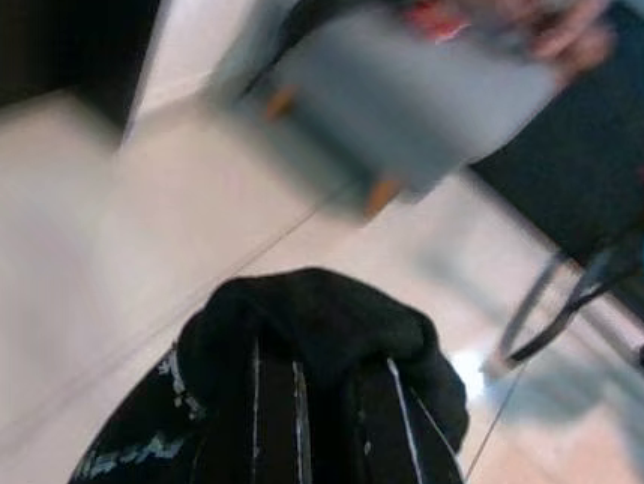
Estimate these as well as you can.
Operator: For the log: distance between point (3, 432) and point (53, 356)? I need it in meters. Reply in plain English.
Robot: From point (3, 432) to point (53, 356) it is 0.120 m.
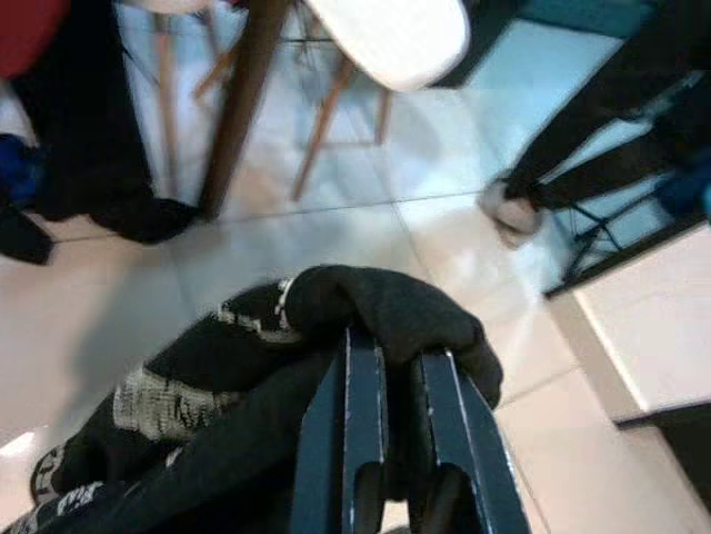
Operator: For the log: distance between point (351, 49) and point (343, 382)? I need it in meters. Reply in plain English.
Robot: From point (351, 49) to point (343, 382) it is 0.771 m.
